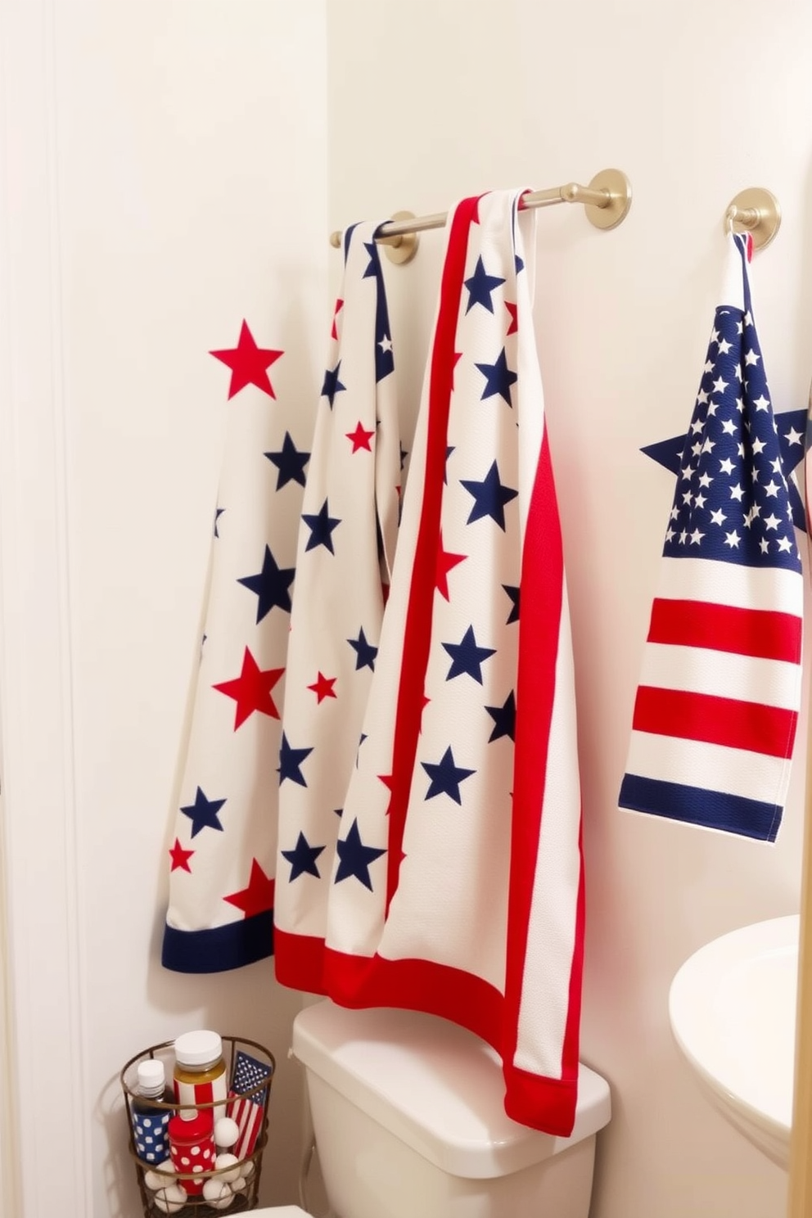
how wide would u say the bottle with white cap seen at x=151, y=1111 is
A: 8 centimetres
B: 2 centimetres
C: 4 centimetres
Answer: C
I'd like to know the width of the red and white polka dot jar.
A: 4 centimetres
B: 2 centimetres
Answer: A
How long is the bottle with white cap seen at x=151, y=1111, measured along its longest visible side?
A: 20 centimetres
B: 10 centimetres
Answer: B
